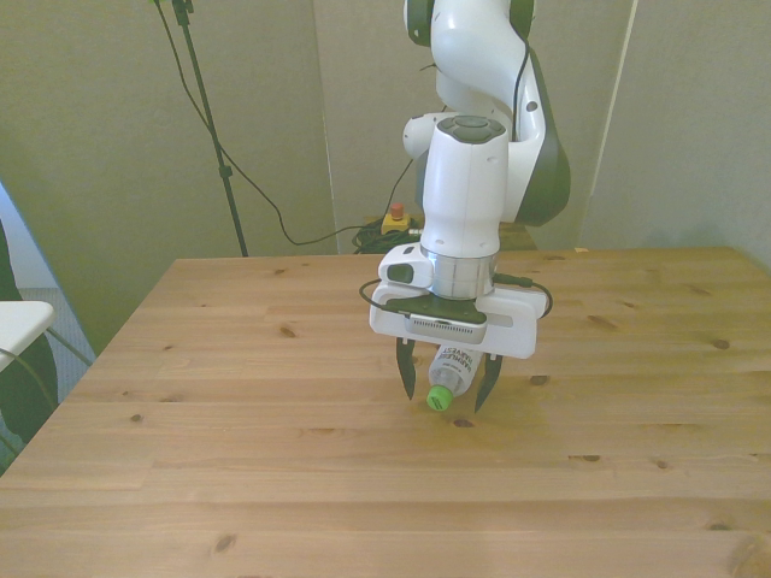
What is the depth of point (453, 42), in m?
0.616
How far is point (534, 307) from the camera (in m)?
0.511
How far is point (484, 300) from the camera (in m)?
0.522
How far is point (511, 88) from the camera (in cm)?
61.3
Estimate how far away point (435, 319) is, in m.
0.552
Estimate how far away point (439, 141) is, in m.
0.460
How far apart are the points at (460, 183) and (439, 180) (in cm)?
2.3
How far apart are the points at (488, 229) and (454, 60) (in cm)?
28.7
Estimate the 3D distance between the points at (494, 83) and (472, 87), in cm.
3.8
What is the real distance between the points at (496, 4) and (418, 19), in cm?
17.6
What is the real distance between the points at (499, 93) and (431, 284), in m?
0.309
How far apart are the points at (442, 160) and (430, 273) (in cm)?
11.9
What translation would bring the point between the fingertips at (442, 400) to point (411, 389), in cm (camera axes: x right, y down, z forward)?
-4.1, -1.5, -0.5
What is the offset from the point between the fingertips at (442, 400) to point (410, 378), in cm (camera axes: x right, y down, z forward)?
-4.3, -3.1, -1.2
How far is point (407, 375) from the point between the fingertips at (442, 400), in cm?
6.0
